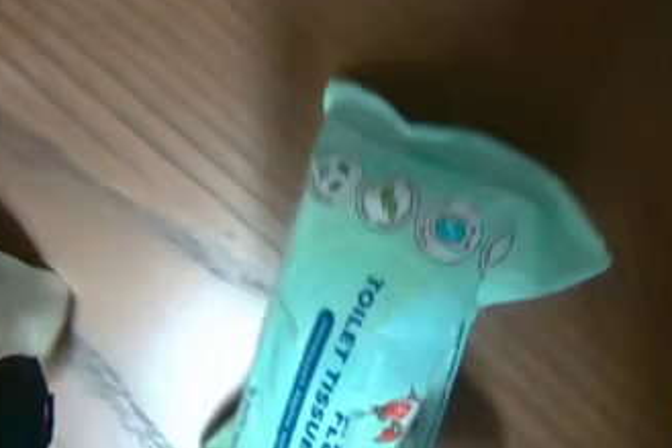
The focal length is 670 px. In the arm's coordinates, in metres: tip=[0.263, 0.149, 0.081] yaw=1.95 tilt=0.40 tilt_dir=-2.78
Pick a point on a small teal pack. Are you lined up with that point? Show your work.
Small teal pack: pixel (446, 232)
Where the gripper would land: (358, 309)
Error right in the image ≈ 0.018 m
Error up in the image ≈ 0.016 m
Image right, in the arm's axes = (cos(yaw), sin(yaw)) = (cos(1.95), sin(1.95)) = (-0.370, 0.929)
Image up, in the arm's axes = (-sin(yaw), cos(yaw)) = (-0.929, -0.370)
Move = error right × image right + error up × image up = 0.018 × (-0.370, 0.929) + 0.016 × (-0.929, -0.370) = (-0.022, 0.011) m
Goal = tip + move = (0.263, 0.149) + (-0.022, 0.011) = (0.241, 0.160) m
Distance to move = √((-0.022)² + 0.011²) = 0.025 m
Lined up (within 0.02 m)? 0.025 ≥ 0.02, so no
